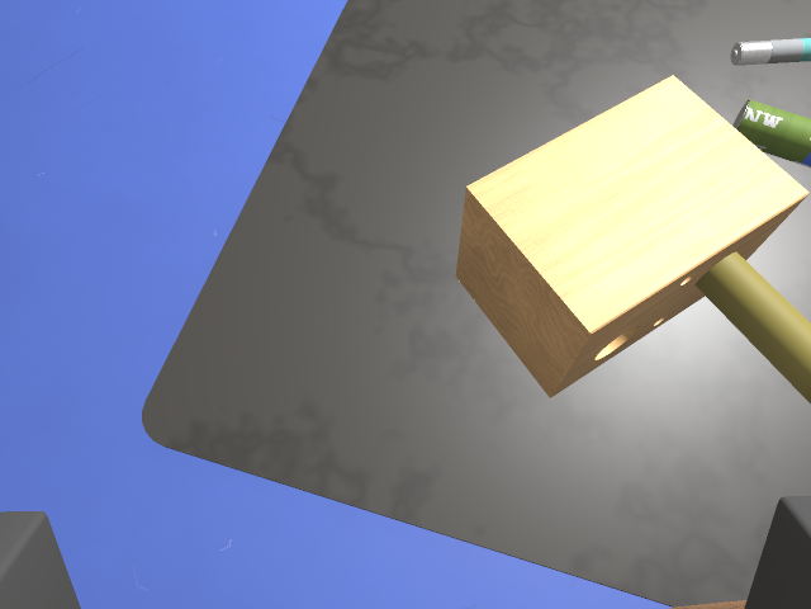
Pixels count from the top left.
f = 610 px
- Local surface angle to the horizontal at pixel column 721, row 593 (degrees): 0
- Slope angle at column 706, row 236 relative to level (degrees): 0
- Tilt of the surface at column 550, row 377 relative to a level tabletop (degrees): 90
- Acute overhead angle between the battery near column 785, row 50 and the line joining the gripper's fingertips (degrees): 3
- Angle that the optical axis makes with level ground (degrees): 63
